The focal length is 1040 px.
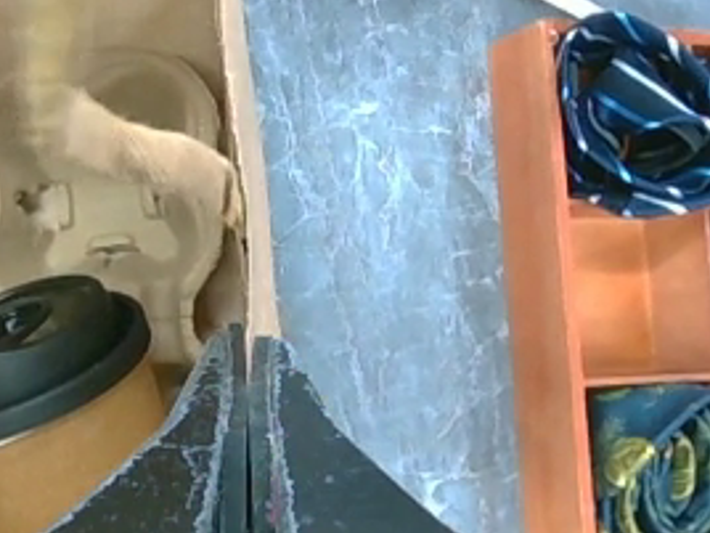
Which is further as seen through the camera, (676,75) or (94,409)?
(676,75)

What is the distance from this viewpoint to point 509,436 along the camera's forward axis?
0.52 meters

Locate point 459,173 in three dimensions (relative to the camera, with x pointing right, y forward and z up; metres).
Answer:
(0.052, 0.528, 0.047)

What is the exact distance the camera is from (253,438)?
10.9 centimetres

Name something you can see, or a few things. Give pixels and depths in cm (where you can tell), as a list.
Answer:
- carrier [99, 157]
- orange compartment tray [655, 290]: 55.9 cm
- cup [38, 444]: 30.9 cm

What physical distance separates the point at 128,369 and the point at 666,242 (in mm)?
326

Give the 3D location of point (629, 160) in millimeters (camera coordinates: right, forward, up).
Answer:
(133, 517, 52)

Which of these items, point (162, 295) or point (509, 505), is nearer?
point (162, 295)

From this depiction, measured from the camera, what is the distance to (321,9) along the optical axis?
505 mm

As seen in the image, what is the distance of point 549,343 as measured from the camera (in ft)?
1.64

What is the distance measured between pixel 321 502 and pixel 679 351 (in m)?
0.48

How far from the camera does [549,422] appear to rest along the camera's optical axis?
1.644ft

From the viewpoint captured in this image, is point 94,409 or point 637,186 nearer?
point 94,409

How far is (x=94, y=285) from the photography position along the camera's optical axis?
1.129ft

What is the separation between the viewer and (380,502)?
0.296 feet

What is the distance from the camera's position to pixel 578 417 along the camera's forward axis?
1.592 ft

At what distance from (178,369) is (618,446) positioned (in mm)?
213

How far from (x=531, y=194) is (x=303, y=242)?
0.11 m
